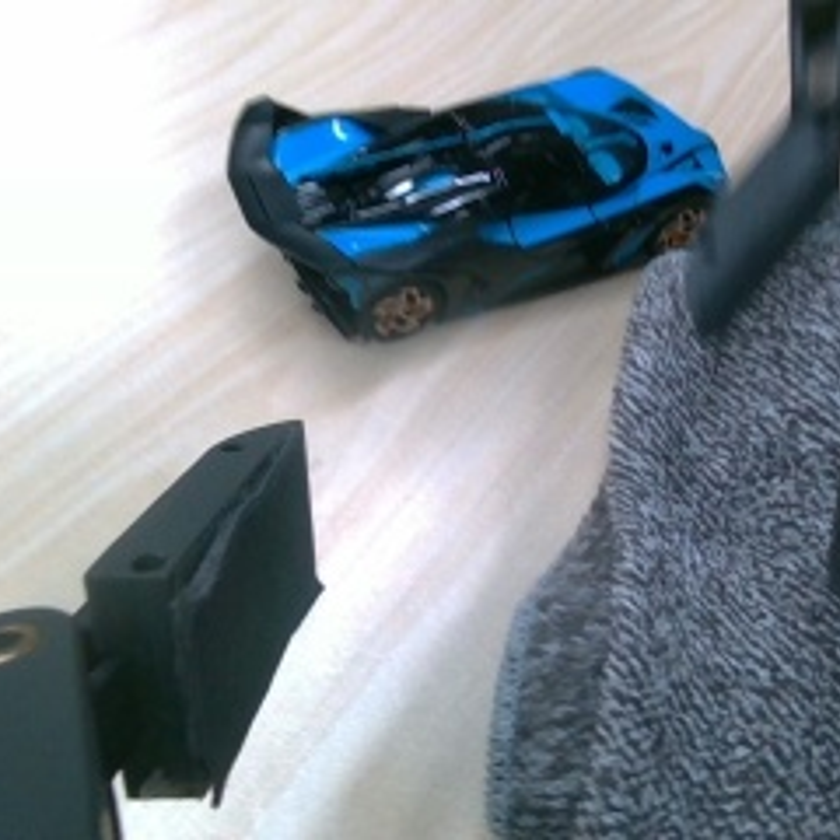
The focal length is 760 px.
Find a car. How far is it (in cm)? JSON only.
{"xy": [439, 215], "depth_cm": 19.5}
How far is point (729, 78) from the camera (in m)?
0.30
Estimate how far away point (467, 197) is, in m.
0.20
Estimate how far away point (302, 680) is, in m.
0.16
